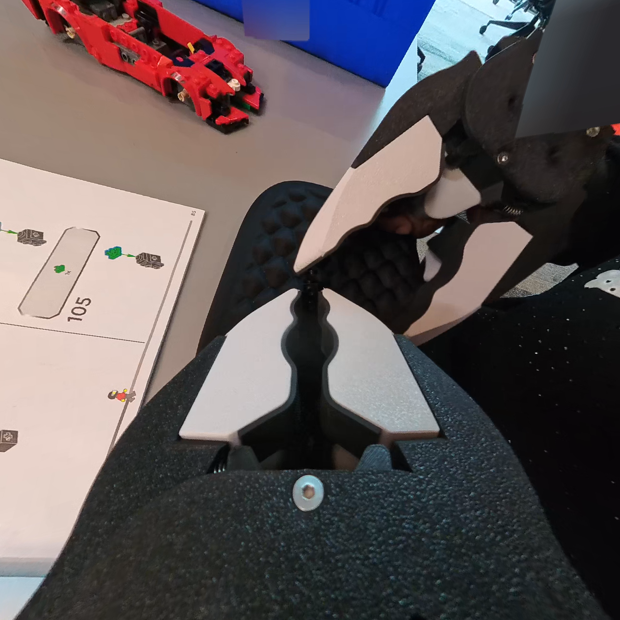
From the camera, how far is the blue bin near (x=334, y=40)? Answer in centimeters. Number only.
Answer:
27.2
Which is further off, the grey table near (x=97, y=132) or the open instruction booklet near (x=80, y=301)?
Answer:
grey table
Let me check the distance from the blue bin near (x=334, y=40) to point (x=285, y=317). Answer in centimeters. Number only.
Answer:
32.9
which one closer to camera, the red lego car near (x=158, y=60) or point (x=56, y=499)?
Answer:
point (x=56, y=499)
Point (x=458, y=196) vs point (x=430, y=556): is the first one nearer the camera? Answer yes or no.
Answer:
No.
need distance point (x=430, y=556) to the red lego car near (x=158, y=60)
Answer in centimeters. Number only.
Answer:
28.9
